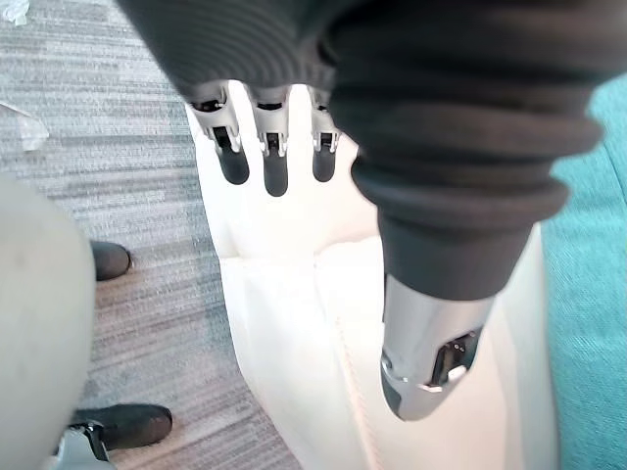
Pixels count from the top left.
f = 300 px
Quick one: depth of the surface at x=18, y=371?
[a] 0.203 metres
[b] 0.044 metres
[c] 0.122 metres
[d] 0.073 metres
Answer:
c
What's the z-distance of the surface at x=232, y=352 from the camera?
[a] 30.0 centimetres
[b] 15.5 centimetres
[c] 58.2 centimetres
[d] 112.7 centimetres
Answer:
c
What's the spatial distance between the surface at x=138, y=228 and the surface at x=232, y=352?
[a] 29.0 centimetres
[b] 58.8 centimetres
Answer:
a
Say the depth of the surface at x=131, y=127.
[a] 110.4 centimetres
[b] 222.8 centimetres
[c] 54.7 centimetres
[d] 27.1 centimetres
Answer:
c
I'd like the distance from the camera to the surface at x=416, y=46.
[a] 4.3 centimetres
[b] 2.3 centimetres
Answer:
a
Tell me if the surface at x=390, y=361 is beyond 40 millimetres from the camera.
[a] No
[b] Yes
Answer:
b
